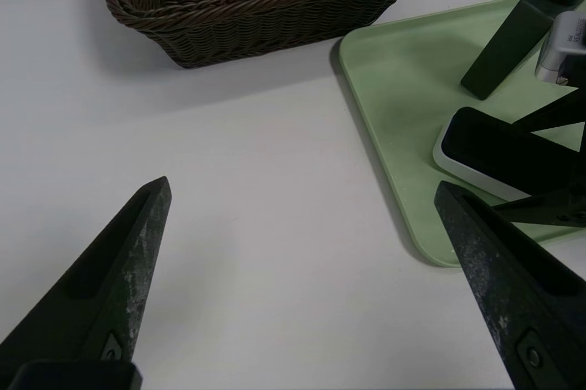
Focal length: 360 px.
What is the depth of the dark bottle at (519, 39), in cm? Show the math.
Physical size ≈ 3.4 cm
Edge pixels: (502, 22), (531, 51)
Apparent size = sqrt((531 - 502)^2 + (51 - 22)^2) = 41 px
Distance from the camera = focal length * physical size / apparent size = 360 * 3.4 / 41 = 29.9 cm
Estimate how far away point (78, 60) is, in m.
0.39
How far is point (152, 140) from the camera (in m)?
0.36
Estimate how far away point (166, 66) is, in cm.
38.8
